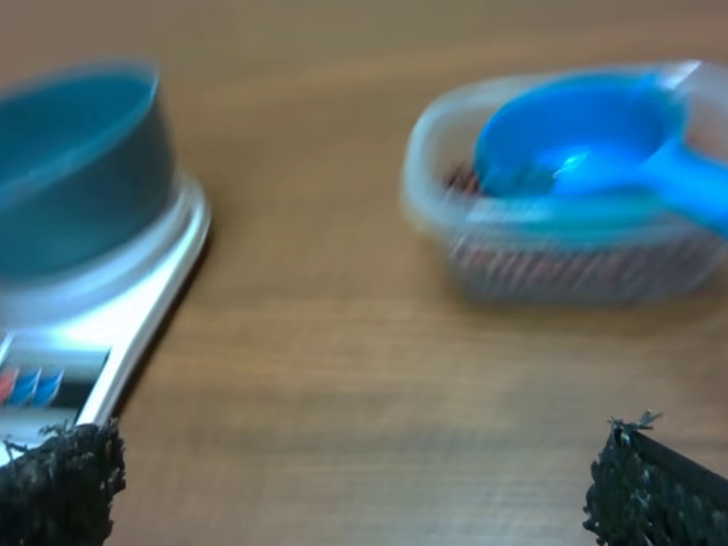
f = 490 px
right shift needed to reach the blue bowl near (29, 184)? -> no
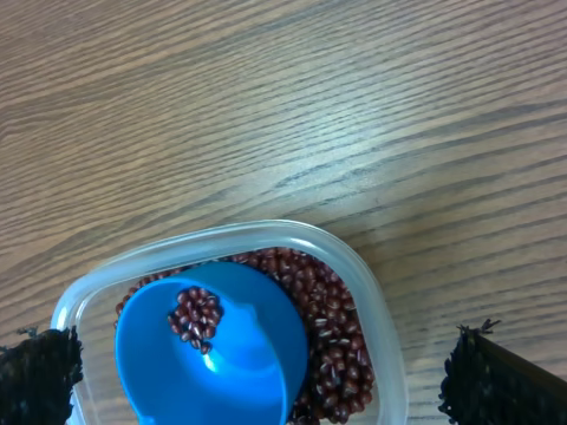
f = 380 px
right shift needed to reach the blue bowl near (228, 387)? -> no
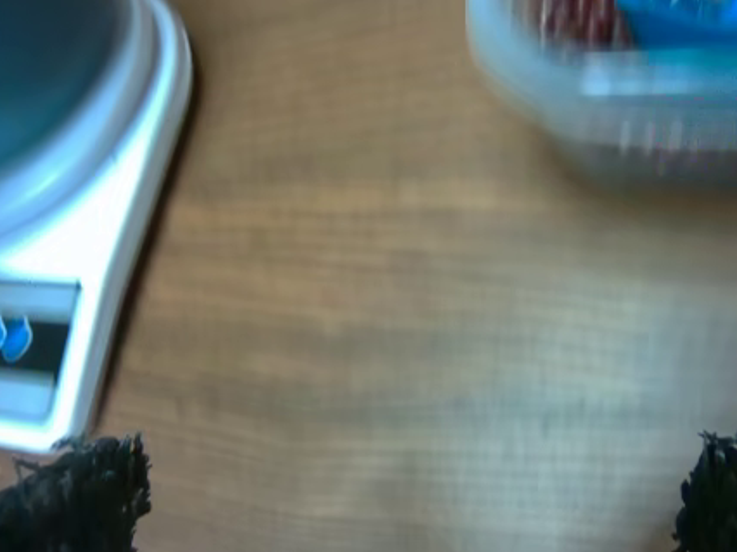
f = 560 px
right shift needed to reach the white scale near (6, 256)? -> no
